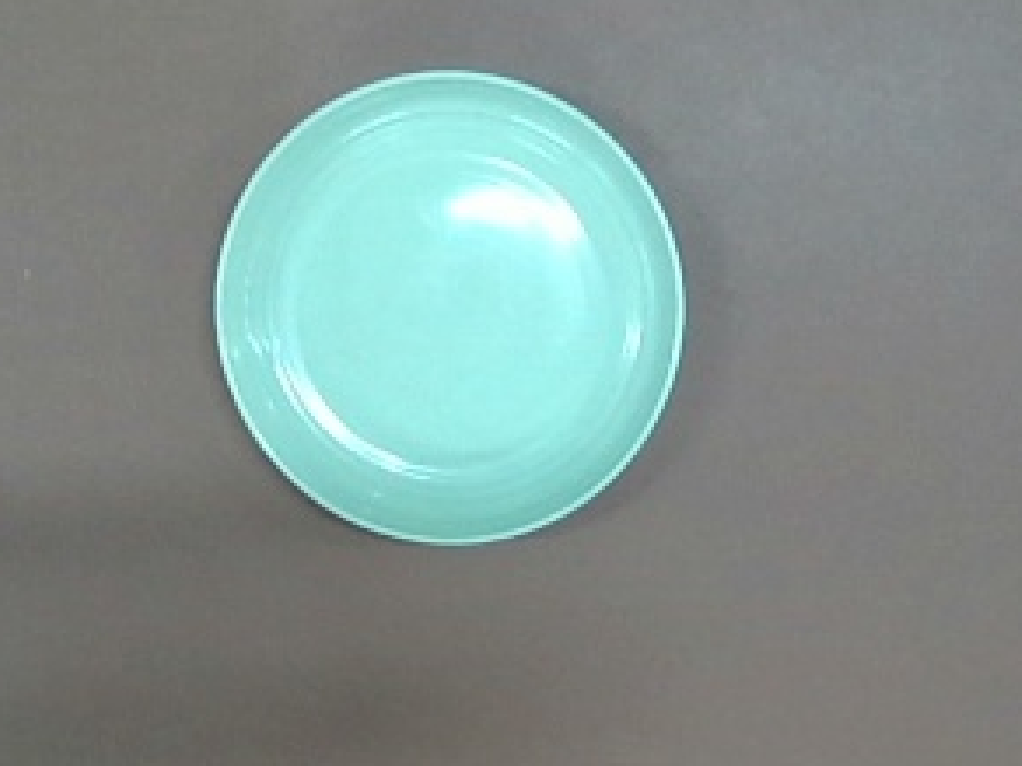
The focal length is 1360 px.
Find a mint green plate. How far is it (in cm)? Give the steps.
Pixel: (453, 274)
Edge pixels: (451, 75), (451, 543)
Span in pixels = 543 - 75 = 468 px
Real span: about 19.8 cm
Distance from the camera = focal length * real span / span in pixels = 1360 * 19.8 / 468 = 57.5 cm
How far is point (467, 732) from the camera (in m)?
0.632
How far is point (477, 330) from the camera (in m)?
0.596
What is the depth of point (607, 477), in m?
0.583
